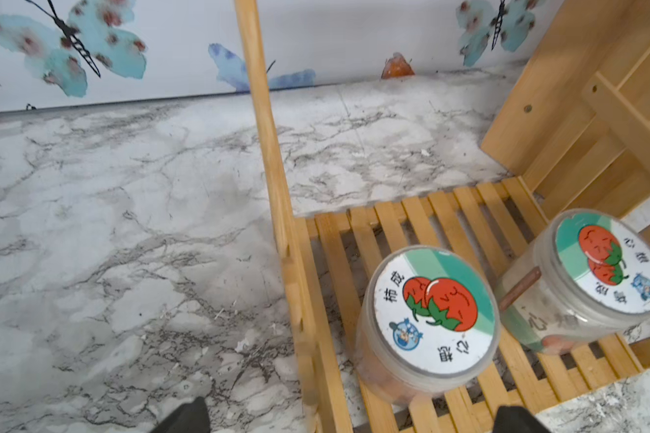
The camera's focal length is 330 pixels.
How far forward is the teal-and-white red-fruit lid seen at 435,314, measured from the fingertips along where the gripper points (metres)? Approximately 0.09 metres.
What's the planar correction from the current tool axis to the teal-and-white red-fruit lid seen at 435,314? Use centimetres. It's 5 centimetres to the right and 4 centimetres down in the gripper's frame.
